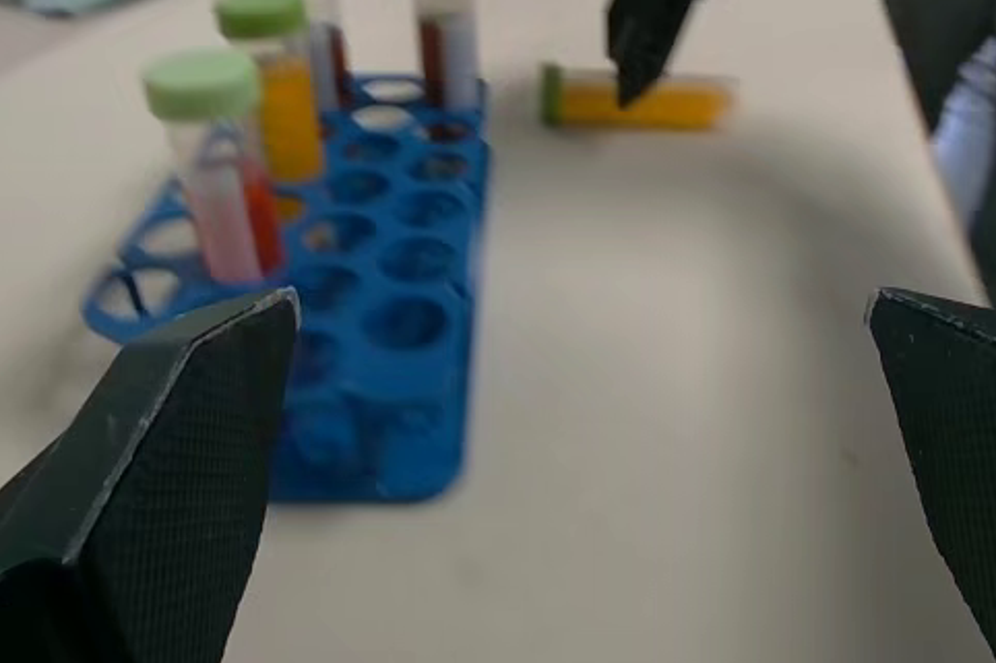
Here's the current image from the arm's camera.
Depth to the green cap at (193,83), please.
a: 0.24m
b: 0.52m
a: 0.24m
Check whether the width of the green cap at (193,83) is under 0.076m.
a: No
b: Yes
b: Yes
